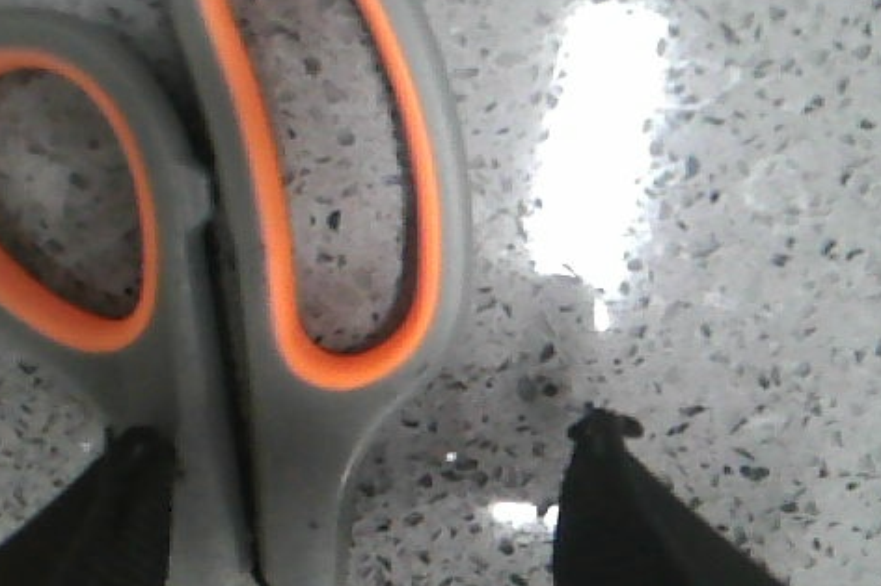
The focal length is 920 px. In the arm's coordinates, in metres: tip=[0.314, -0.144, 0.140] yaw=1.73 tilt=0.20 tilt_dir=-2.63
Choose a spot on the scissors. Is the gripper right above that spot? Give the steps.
Scissors: pixel (211, 371)
Spot straight below the gripper: (369, 458)
Error right in the image: about -0.023 m
Error up in the image: about 0.012 m
Image right, in the arm's axes = (cos(yaw), sin(yaw)) = (cos(1.73), sin(1.73)) = (-0.159, 0.987)
Image up, in the arm's axes = (-sin(yaw), cos(yaw)) = (-0.987, -0.159)
Move = error right * image right + error up * image up = -0.023 * (-0.159, 0.987) + 0.012 * (-0.987, -0.159) = (-0.008, -0.025) m
Goal = tip + move = (0.314, -0.144) + (-0.008, -0.025) = (0.306, -0.169) m
Length of the move = sqrt((-0.008)^2 + (-0.025)^2) = 0.026 m
Lined up (within 0.02 m)? 0.026 >= 0.02, so no
